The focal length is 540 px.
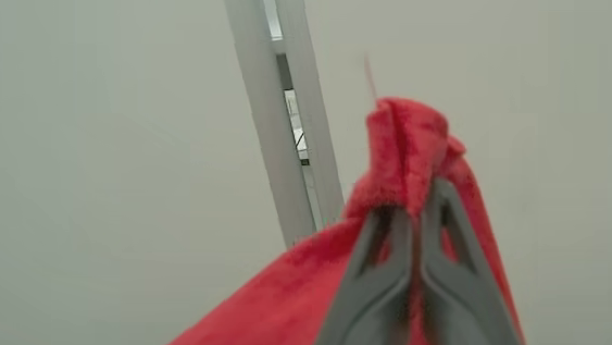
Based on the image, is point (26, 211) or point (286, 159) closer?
point (286, 159)

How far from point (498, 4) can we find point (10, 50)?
22.58 inches

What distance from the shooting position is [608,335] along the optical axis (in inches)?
22.70

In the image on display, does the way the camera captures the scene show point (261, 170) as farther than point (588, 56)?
Yes

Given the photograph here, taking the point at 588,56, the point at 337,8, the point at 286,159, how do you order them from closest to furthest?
the point at 588,56
the point at 337,8
the point at 286,159

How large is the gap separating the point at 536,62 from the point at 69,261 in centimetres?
63.1

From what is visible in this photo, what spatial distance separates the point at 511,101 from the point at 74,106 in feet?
1.682

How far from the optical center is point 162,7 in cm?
62.4

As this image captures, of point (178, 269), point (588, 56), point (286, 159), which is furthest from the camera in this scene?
point (178, 269)

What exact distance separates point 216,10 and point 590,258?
1.635 feet

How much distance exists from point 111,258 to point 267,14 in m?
0.375

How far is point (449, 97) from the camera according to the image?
1.825 ft

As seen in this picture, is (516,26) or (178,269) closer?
(516,26)

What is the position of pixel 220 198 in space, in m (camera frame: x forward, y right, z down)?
(0.669, -0.100, 0.031)

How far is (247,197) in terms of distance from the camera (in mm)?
659

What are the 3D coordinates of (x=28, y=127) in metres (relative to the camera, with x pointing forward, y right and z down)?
(0.717, -0.337, -0.056)

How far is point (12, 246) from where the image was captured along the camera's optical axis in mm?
774

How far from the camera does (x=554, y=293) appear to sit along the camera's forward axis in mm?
581

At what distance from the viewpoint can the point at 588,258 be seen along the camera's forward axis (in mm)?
560

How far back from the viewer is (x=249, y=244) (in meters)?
0.675

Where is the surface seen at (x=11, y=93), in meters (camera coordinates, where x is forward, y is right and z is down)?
(0.711, -0.355, -0.098)

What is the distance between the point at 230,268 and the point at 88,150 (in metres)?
0.224

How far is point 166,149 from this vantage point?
2.204 feet
